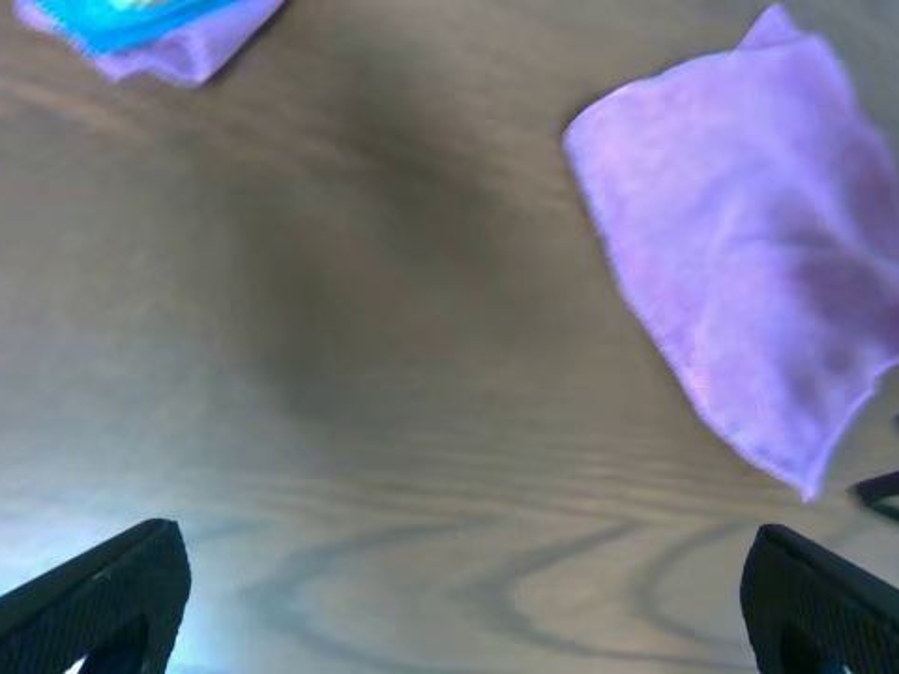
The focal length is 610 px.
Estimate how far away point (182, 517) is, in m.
0.276
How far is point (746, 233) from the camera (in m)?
0.429
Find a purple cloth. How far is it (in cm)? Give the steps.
Pixel: (736, 169)
Edges: (670, 72), (861, 405)
Span in pixels = sqrt((861 - 670)**2 + (405 - 72)**2) = 384 px
True span ~ 27.9 cm
Distance = focal length * true span / span in pixels = 610 * 27.9 / 384 = 44.3 cm
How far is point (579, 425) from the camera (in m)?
0.357
